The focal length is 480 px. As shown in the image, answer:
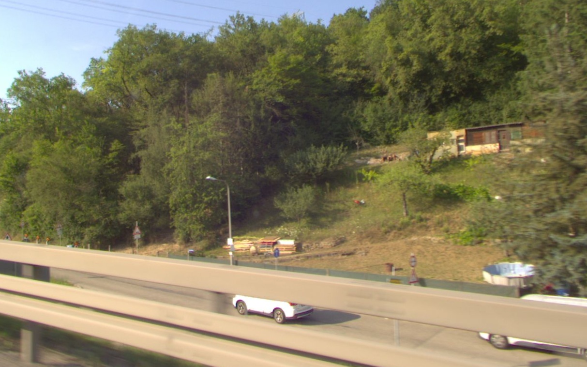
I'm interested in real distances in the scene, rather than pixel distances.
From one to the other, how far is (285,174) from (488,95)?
24.7m

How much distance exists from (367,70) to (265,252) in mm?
37031

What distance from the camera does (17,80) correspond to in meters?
69.1

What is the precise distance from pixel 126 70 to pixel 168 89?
9.66 meters

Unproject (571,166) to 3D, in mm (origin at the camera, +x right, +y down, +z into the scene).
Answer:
(11614, -694, 21428)

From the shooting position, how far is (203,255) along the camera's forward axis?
41.6 m

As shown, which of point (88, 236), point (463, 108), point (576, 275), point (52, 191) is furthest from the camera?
point (463, 108)

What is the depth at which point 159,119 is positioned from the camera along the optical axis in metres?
56.7

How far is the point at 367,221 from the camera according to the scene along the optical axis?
4266 centimetres

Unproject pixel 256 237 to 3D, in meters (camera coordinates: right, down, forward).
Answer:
(-3.41, 4.70, 43.11)

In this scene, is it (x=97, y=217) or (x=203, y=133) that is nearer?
(x=97, y=217)

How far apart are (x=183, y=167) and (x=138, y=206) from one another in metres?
7.78

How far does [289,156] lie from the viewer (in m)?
56.3

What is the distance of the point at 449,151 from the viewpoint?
51.5 m

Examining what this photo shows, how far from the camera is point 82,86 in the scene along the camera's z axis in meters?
75.0

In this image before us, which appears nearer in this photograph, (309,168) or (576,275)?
(576,275)

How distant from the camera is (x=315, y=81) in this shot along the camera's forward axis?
6331 centimetres

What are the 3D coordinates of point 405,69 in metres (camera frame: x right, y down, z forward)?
(13.38, -13.26, 58.89)

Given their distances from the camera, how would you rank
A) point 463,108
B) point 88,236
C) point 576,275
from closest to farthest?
point 576,275
point 88,236
point 463,108

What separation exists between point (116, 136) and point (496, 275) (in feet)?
173

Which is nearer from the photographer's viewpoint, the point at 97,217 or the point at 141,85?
the point at 97,217

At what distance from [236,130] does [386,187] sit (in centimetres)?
1653

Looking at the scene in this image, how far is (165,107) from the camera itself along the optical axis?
181 ft
